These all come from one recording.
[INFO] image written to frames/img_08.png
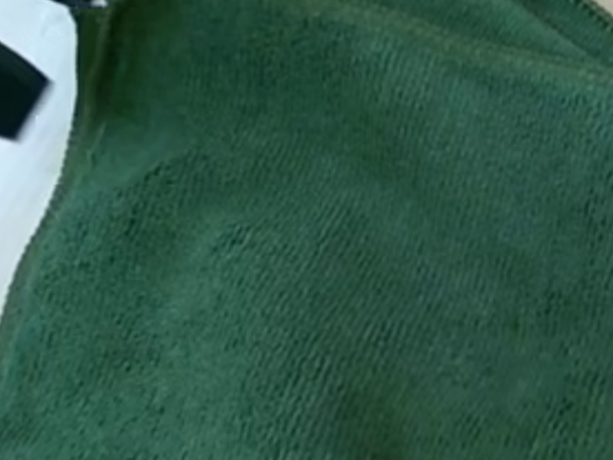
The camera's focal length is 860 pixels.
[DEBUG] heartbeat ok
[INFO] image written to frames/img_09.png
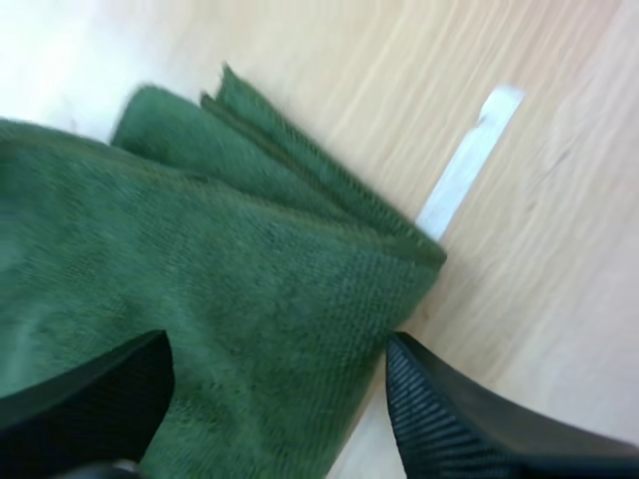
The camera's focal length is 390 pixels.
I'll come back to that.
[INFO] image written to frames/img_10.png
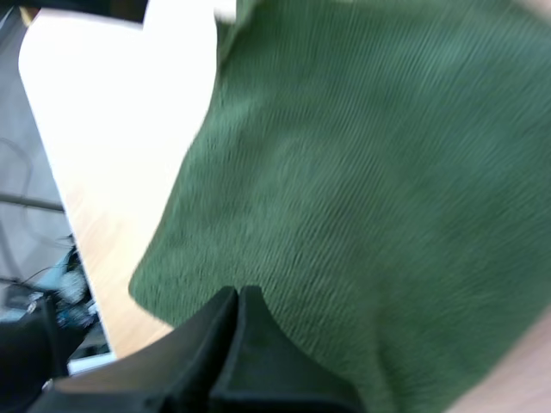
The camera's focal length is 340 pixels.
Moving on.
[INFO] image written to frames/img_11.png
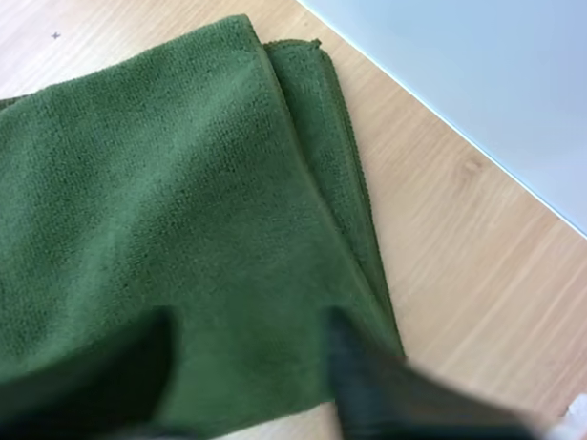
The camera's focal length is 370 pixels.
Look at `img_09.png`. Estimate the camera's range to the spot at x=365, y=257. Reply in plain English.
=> It's roughly 11.4cm from the lens.
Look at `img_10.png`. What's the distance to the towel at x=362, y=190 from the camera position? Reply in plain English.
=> The towel at x=362, y=190 sits about 16.7cm away.
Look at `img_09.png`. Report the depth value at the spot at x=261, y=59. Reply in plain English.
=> About 15.1cm from the camera.
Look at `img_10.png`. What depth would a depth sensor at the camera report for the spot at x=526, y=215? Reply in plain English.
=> Around 12.9cm.
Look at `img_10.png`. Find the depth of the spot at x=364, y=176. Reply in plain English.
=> Roughly 16.7cm from the viewpoint.
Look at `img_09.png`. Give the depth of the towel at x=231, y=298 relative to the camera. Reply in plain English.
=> It's roughly 13.2cm from the lens.
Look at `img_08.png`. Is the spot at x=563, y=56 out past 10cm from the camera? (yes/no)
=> yes
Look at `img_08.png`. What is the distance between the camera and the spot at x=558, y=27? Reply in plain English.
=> Roughly 26.1cm.
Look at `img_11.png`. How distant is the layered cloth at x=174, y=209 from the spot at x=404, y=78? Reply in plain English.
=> They're about 14.1cm apart.
